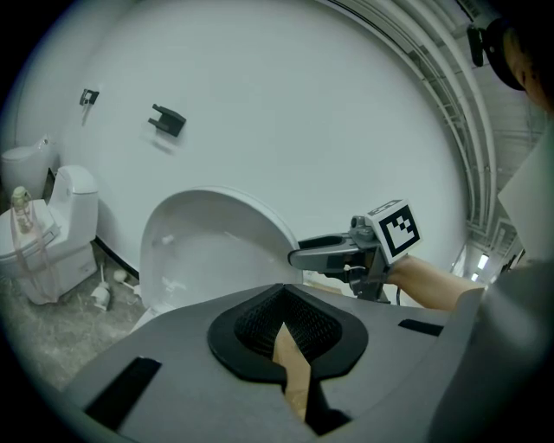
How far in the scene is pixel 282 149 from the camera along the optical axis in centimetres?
54.8

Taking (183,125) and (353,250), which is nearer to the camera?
(353,250)

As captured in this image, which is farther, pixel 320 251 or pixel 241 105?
pixel 241 105

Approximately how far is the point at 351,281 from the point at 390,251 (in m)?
0.071

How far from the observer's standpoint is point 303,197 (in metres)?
0.620

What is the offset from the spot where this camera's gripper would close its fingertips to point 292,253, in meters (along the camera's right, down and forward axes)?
(0.009, -0.006, 0.075)

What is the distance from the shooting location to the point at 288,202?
2.032 ft

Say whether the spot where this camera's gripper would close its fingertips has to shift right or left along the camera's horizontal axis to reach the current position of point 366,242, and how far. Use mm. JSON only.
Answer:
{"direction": "right", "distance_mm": 109}

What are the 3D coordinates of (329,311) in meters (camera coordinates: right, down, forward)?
(0.028, 0.051, 0.063)

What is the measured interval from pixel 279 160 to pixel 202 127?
0.398 meters

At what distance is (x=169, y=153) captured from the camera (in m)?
0.483

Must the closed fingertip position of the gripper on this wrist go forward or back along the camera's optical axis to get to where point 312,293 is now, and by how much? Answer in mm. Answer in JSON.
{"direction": "back", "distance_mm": 24}

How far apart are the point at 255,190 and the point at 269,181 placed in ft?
0.253

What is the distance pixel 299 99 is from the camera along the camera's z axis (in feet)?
1.594

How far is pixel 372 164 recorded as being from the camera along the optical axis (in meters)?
0.608

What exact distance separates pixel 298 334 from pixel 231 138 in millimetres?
667

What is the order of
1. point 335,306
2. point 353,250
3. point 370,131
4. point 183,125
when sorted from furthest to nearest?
point 370,131
point 183,125
point 353,250
point 335,306

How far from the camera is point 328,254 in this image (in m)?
0.165

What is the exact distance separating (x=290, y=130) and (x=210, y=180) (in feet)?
1.419

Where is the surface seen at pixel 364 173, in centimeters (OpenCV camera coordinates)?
(45.8, -25.7, 61.8)

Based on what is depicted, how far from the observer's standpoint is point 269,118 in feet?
1.645

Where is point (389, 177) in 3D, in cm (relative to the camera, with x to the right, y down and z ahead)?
(65.9, -26.1, 64.0)

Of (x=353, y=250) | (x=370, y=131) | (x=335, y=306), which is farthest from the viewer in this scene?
(x=370, y=131)

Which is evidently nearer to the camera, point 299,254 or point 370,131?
point 299,254

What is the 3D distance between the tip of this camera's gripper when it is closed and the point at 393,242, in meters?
0.139

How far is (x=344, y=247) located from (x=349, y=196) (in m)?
0.572

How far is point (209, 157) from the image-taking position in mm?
520
